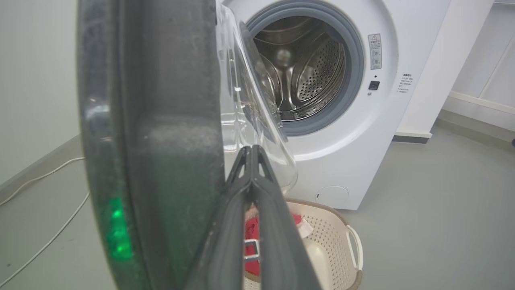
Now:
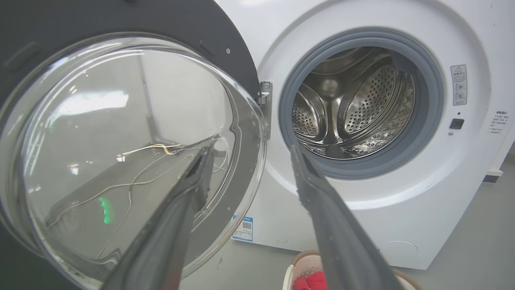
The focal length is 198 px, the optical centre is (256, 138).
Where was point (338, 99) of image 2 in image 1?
[291, 68]
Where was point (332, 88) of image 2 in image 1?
[285, 58]
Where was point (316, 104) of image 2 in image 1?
[272, 74]
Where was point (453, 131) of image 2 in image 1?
[371, 92]
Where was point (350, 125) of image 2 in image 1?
[302, 93]
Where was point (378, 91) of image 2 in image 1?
[325, 61]
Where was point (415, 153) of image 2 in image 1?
[342, 111]
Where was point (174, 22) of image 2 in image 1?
out of view
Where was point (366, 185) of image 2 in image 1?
[305, 140]
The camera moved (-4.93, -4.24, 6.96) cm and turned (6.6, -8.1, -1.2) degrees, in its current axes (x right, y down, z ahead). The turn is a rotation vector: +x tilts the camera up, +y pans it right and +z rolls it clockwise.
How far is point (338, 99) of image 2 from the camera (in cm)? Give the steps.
Match in image 1: (291, 68)
Lens distortion: small
Corrected for the turn = (291, 68) rotated by (-6.6, 8.1, 1.2) degrees = (320, 92)
Shift in x = 320 − 338 = -18 px
Pixels from centre = 320 − 256 = 64 px
Depth = (focal length × move right − pixels from centre × move ahead) ÷ shift = (198 × (-4.93) − 64 × 6.96) ÷ (-18) = (-976.14 − 445.44) ÷ (-18) = -1421.58 ÷ (-18) = 79.0 cm
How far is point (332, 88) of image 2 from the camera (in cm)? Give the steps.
Match in image 1: (285, 58)
Lens distortion: small
Corrected for the turn = (285, 58) rotated by (-6.6, 8.1, 1.2) degrees = (314, 82)
Shift in x = 314 − 332 = -18 px
Pixels from centre = 314 − 256 = 58 px
Depth = (focal length × move right − pixels from centre × move ahead) ÷ shift = (198 × (-4.93) − 58 × 6.96) ÷ (-18) = (-976.14 − 403.68) ÷ (-18) = -1379.82 ÷ (-18) = 76.7 cm
